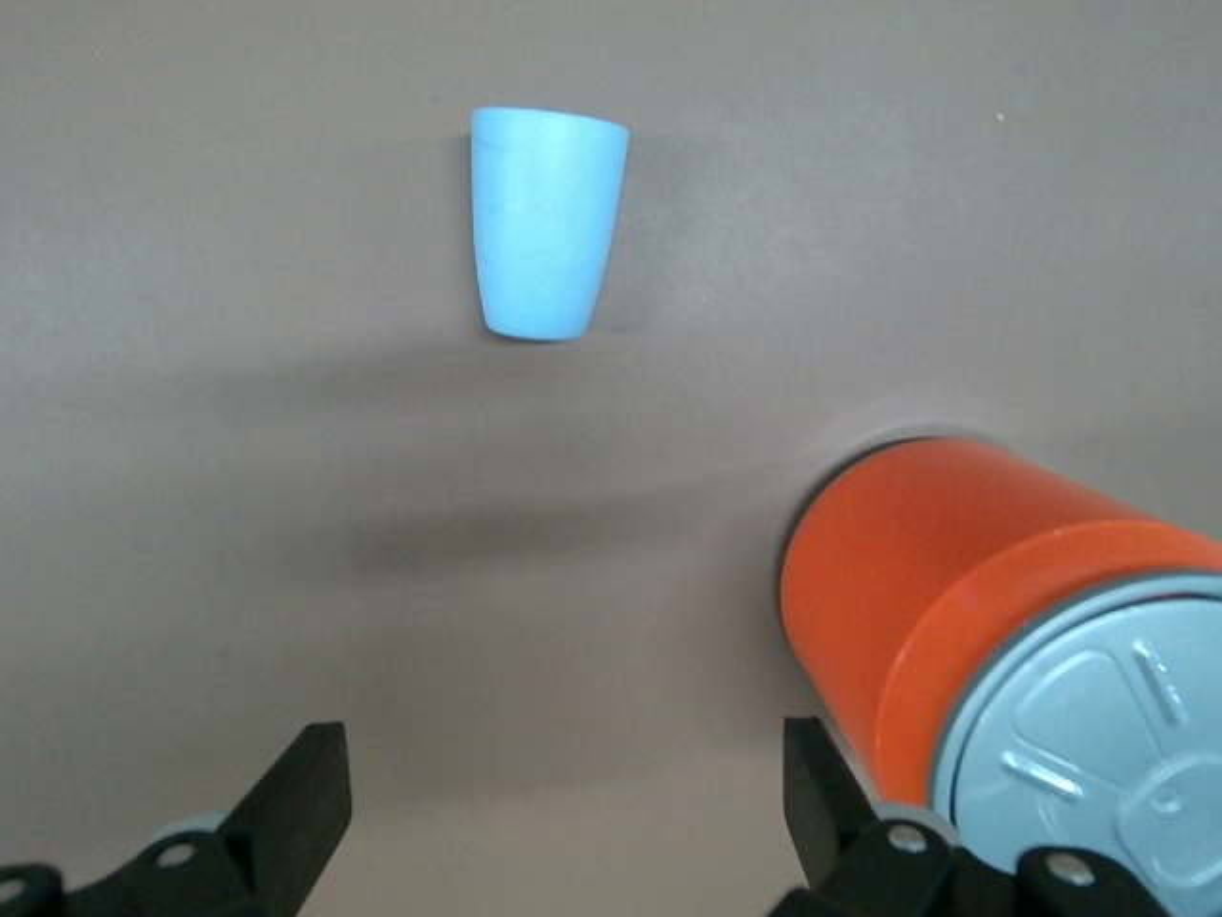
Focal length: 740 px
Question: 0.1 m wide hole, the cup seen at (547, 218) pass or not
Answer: Yes

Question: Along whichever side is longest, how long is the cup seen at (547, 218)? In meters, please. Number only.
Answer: 0.109

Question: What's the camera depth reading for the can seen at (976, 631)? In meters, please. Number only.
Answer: 0.274

